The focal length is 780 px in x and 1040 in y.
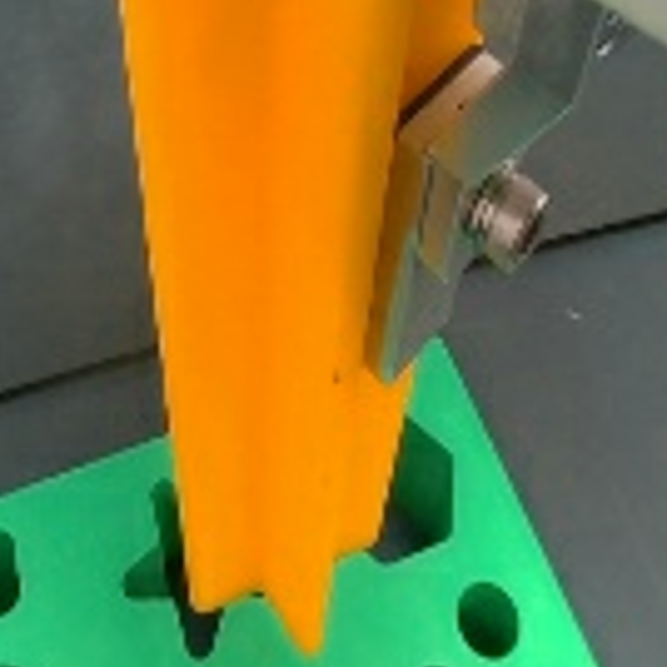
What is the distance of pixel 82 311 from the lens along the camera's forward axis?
1.195 ft

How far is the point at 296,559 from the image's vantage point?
0.568ft

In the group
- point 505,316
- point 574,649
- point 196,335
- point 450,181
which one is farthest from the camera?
point 505,316

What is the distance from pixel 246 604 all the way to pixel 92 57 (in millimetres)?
204

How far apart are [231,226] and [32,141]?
10.38 inches

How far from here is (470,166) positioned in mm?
109

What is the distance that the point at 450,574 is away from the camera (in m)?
0.29

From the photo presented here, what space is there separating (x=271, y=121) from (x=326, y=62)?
0.051 ft

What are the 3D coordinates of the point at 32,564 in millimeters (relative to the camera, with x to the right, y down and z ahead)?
(-110, 63, 271)

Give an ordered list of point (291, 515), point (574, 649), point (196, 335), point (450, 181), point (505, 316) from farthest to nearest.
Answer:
point (505, 316) → point (574, 649) → point (291, 515) → point (196, 335) → point (450, 181)

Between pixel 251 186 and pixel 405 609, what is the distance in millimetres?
185

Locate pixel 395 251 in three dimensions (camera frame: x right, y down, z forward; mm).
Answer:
(9, -9, 122)

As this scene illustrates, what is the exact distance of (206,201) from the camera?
11.9 centimetres

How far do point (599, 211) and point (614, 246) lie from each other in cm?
1.8

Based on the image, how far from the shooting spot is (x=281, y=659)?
0.866 feet

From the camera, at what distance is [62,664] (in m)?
0.26

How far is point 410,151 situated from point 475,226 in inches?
0.48

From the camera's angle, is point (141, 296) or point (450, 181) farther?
point (141, 296)

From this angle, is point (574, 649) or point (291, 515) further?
point (574, 649)

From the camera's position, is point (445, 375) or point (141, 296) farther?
point (141, 296)

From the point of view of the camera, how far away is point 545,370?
15.81 inches

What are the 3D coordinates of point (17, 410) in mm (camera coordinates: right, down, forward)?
(-152, 28, 360)

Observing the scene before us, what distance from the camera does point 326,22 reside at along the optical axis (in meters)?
0.10
